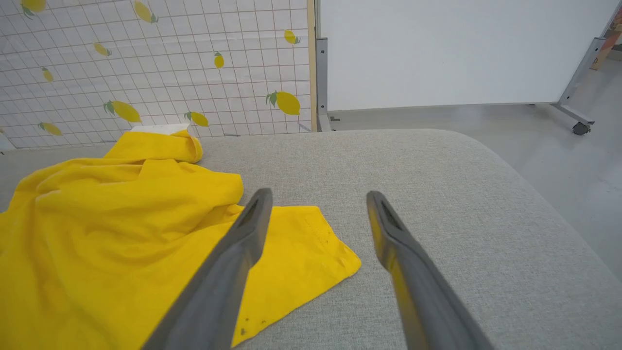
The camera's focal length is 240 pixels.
1. Guess how far the white panel @ <437, 48> is from the lens.
(A) 88.8 cm
(B) 48.9 cm
A
2. What is the depth value of the grey floor @ <559, 160>?
(A) 84.3 cm
(B) 26.2 cm
(C) 38.6 cm
(D) 57.1 cm
A
3. Estimate the distance from the camera to the point at <553, 81>.
(A) 97.4 cm
(B) 54.4 cm
A
